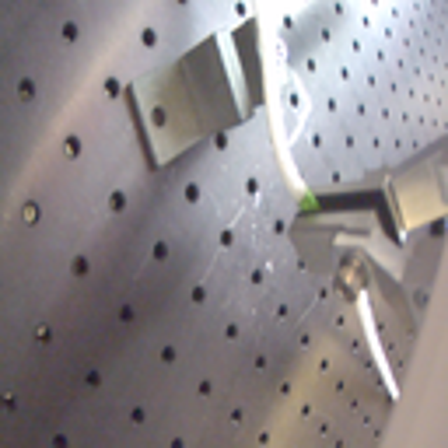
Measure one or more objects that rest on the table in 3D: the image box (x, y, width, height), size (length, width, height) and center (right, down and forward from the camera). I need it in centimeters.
- metal bracket: [130, 21, 132, 147], [5.0, 2.9, 2.9], [-0.9, -4.1, 14.9] cm

